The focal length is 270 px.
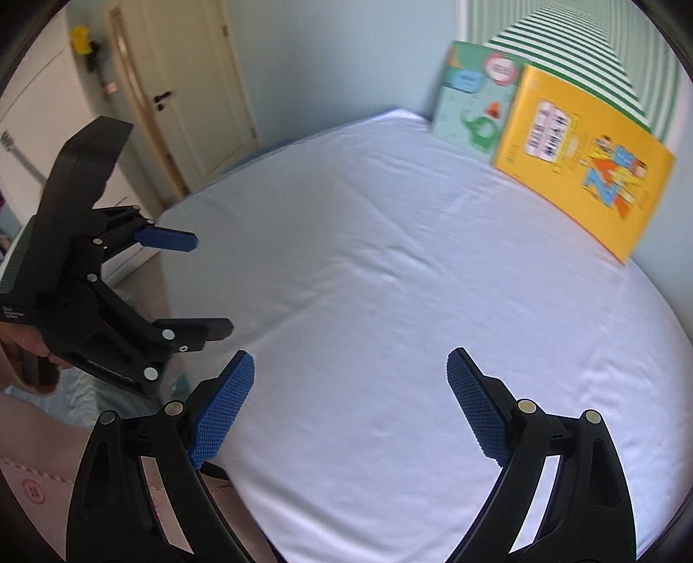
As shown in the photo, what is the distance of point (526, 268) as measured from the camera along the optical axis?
30.5 cm

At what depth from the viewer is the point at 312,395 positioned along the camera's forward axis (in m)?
0.253

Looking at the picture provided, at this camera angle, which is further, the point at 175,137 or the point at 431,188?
the point at 175,137

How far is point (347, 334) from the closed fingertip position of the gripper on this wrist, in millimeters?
159

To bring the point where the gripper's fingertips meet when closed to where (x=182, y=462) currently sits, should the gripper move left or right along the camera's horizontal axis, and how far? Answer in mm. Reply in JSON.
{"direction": "left", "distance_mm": 46}

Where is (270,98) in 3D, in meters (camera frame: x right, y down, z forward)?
(-0.467, -1.081, 1.244)

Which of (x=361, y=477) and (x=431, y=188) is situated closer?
(x=361, y=477)

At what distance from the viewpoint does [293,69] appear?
0.890 meters

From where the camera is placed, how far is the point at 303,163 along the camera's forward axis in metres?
0.493

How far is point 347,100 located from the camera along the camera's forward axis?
773 mm

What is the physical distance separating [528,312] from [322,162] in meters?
0.439

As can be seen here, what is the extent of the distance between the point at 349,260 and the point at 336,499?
0.907 feet

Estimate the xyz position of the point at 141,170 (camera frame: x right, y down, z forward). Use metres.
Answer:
(-1.570, -0.851, 1.422)

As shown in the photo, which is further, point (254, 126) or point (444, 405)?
point (254, 126)

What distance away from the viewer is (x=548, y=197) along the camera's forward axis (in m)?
0.369

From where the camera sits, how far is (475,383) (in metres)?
0.085

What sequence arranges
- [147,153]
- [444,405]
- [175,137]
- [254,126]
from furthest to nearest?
[254,126] → [147,153] → [175,137] → [444,405]

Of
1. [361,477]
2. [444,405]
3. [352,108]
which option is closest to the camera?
[361,477]

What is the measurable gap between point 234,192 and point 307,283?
0.287 metres

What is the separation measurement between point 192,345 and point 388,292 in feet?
0.722

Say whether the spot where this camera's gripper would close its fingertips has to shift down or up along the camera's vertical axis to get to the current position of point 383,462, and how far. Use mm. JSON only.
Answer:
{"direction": "down", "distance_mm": 129}

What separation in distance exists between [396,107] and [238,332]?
0.697m

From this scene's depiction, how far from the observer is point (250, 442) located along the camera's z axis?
0.746 feet

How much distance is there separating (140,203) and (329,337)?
1.692 metres

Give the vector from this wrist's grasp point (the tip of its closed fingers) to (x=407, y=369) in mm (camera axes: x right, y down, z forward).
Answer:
(56, 50, 128)

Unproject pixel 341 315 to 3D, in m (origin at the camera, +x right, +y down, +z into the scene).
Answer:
(-0.010, 0.035, 0.300)

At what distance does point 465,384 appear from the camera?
9.4cm
